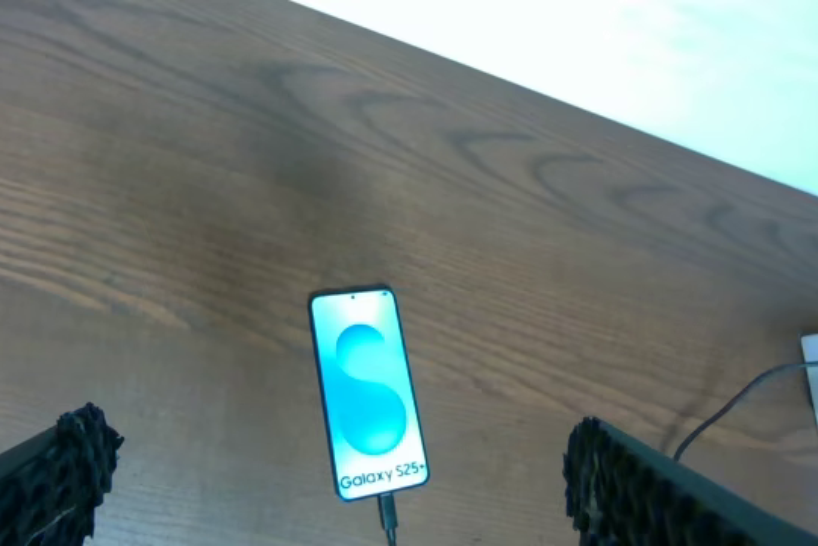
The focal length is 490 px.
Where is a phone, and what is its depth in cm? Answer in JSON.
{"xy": [377, 454], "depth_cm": 37.5}
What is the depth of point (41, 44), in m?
0.41
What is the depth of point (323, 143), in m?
0.46
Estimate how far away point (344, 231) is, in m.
0.43
